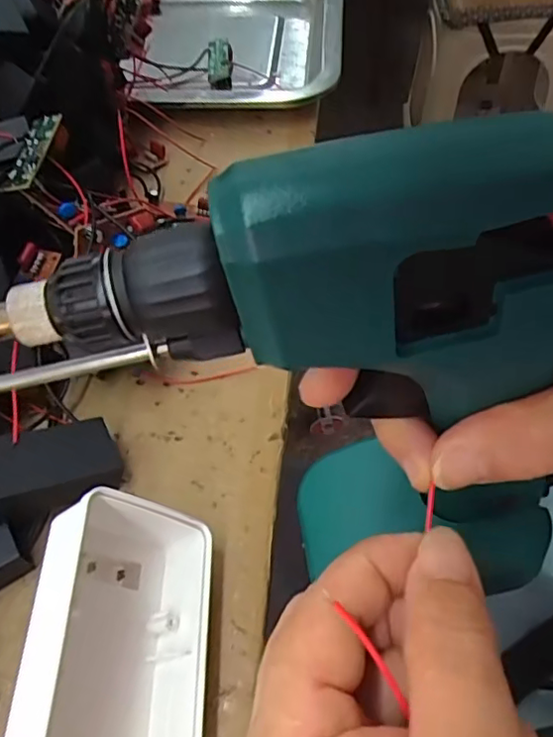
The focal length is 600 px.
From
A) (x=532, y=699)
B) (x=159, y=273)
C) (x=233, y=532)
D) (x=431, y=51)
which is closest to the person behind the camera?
(x=159, y=273)

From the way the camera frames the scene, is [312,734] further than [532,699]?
No

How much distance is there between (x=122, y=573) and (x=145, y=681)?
37 millimetres

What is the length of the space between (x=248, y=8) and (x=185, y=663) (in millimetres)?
507

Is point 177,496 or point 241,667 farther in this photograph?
point 177,496

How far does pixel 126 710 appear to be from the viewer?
0.20 m

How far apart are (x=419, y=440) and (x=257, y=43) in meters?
0.44

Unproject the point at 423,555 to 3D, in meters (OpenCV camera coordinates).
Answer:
(0.038, 0.048, 0.155)

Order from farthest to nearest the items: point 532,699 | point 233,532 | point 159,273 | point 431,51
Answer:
1. point 431,51
2. point 532,699
3. point 233,532
4. point 159,273

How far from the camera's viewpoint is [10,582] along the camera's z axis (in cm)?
23.9

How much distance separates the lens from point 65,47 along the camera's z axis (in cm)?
31.6

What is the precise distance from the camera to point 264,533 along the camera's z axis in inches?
9.71

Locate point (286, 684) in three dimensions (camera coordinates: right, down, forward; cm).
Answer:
(0.2, 6.9, 13.3)

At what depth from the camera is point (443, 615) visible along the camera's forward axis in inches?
5.46

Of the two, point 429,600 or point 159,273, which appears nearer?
point 159,273

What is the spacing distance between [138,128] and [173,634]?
307 mm

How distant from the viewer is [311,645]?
139mm

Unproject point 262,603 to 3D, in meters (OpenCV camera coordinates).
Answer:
(-0.005, 0.089, 0.230)

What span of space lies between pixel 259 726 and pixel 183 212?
0.28 meters

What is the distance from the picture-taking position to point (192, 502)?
0.26 m

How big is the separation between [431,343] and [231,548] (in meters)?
0.14

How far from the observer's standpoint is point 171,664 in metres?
0.21

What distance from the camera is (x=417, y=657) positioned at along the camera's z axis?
0.13m
